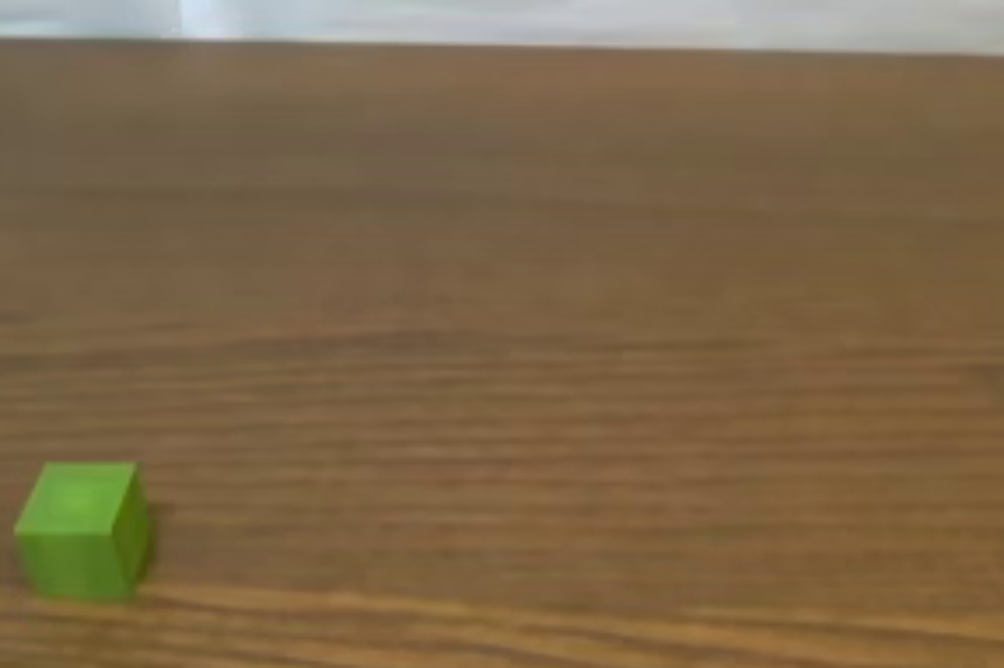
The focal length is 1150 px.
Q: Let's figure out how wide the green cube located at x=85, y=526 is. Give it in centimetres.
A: Something like 3.4 centimetres.
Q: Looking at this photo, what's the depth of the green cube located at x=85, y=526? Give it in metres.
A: Depth: 0.307 metres.
